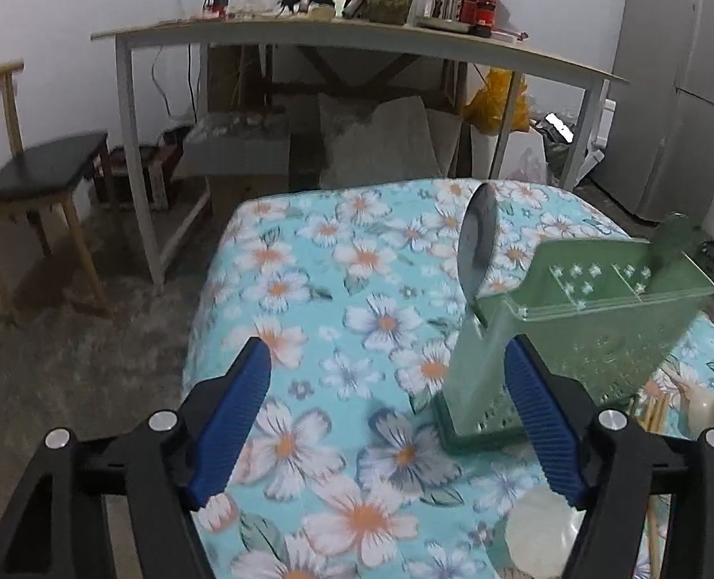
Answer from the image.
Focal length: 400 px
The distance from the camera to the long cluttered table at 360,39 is 25.9 inches.
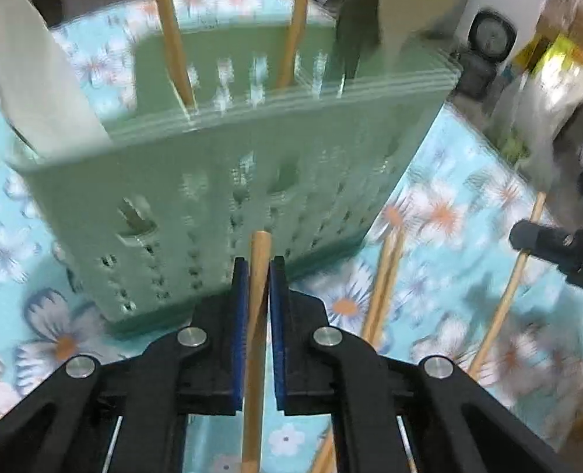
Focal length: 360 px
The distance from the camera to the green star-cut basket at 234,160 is 4.4 inches.
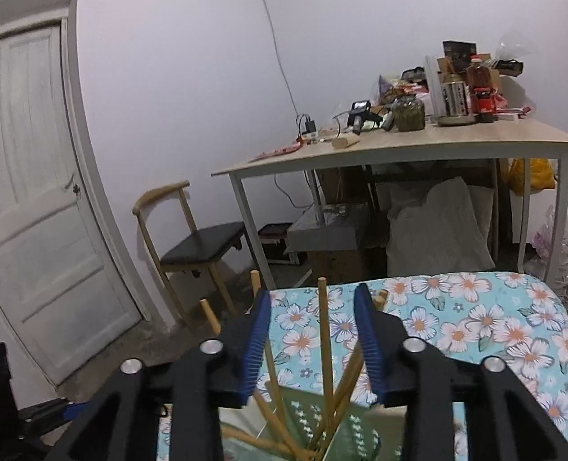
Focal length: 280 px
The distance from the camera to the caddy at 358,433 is 7.0 inches.
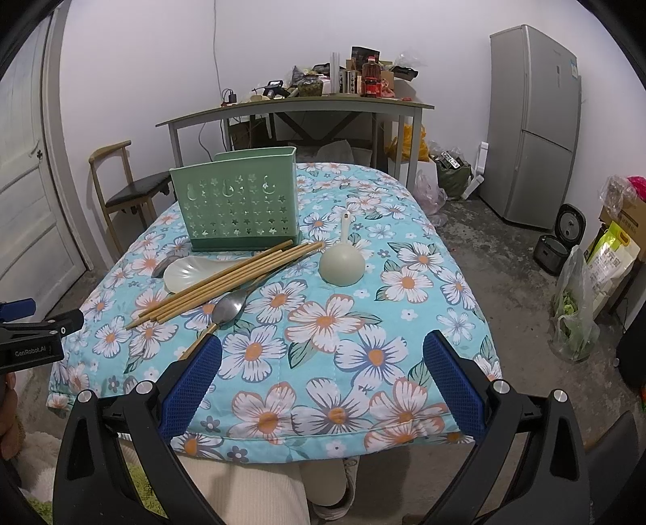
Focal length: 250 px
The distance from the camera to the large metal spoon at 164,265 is 12.8 inches.
